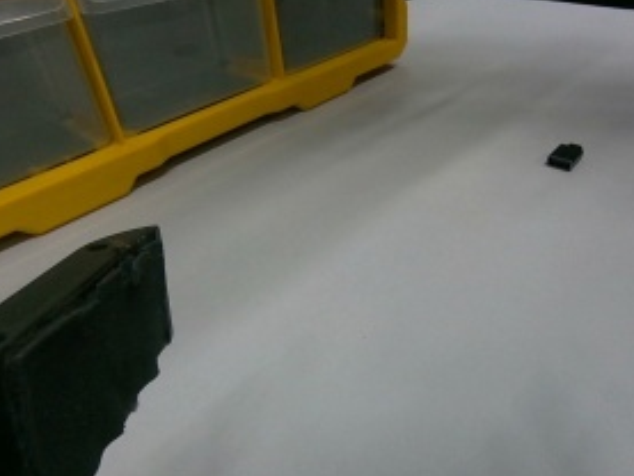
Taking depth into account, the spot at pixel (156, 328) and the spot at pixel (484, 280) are 154 millimetres apart.
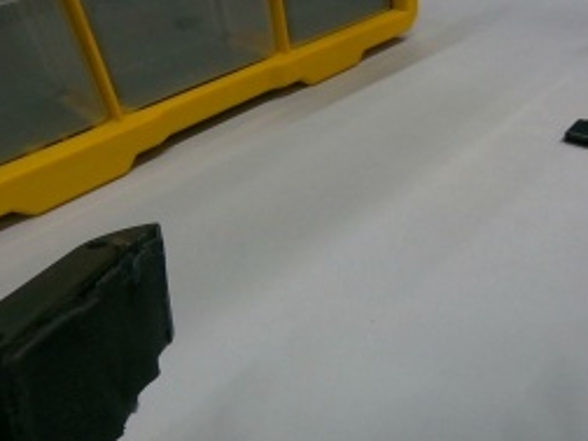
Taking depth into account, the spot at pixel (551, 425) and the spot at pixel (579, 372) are 23 millimetres apart.
